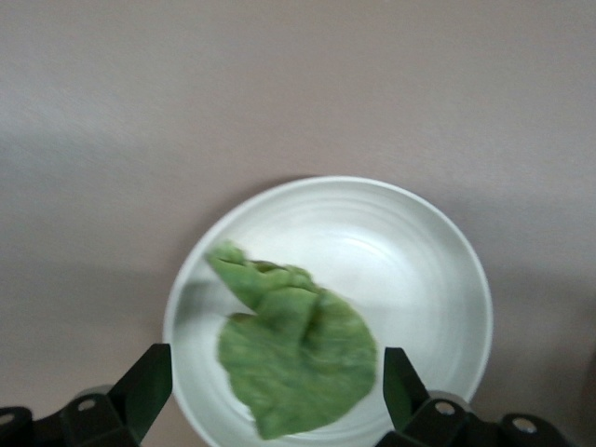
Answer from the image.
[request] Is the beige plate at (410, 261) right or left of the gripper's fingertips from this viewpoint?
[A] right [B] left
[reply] A
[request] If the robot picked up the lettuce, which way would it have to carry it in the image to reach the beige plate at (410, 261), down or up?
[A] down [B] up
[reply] B
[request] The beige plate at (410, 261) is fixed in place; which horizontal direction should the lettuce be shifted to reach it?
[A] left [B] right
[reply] B
